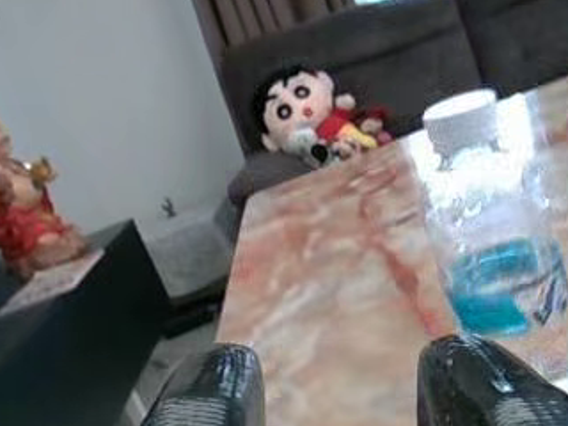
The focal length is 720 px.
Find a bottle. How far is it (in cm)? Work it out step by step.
Pixel: (497, 249)
Edge pixels: (437, 259), (554, 236)
Size in pixels = √((554 − 437)² + (259 − 236)²) = 119 px
True size ≈ 4.8 cm
Depth = focal length × true size ÷ size in pixels = 720 × 4.8 ÷ 119 = 29.0 cm
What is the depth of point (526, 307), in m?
0.295
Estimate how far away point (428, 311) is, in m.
0.450
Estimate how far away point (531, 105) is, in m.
0.827
